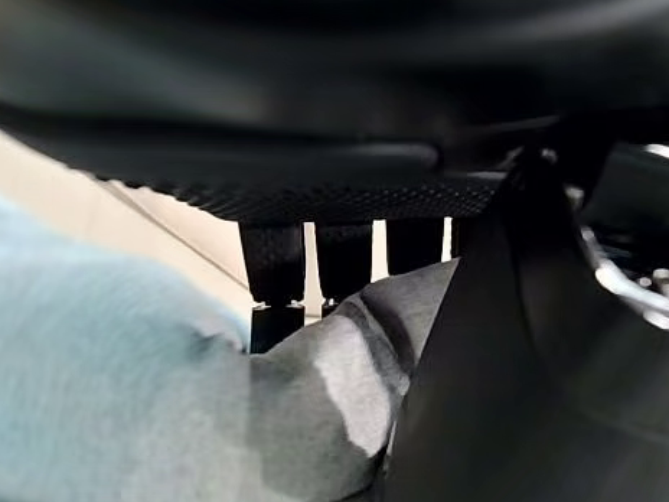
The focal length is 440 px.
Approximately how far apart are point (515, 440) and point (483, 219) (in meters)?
0.038

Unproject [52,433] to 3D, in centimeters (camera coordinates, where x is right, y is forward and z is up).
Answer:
(-6.8, 11.2, -4.5)

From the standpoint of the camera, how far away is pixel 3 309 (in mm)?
126

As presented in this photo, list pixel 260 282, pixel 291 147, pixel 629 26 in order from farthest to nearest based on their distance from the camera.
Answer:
pixel 260 282
pixel 291 147
pixel 629 26

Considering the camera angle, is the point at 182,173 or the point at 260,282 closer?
the point at 182,173

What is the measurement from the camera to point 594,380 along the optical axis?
59 millimetres

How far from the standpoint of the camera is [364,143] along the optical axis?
0.228 ft

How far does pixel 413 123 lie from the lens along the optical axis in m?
0.065

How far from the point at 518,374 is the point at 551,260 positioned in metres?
0.020

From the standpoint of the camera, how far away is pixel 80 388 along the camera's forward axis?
115 mm

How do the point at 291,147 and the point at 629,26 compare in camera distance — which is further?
the point at 291,147

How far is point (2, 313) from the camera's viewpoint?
12.5 centimetres

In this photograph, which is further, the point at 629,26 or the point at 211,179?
the point at 211,179

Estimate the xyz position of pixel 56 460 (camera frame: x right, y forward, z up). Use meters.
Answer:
(-0.066, 0.110, -0.050)

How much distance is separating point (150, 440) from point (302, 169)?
78mm

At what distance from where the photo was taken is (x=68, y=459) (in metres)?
0.109

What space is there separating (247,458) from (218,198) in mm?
59

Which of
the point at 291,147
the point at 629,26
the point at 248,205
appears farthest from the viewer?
the point at 248,205

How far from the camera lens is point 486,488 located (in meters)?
0.076

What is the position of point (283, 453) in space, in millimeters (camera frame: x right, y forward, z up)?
(-11, 99, -46)

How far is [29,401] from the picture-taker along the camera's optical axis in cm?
11.6
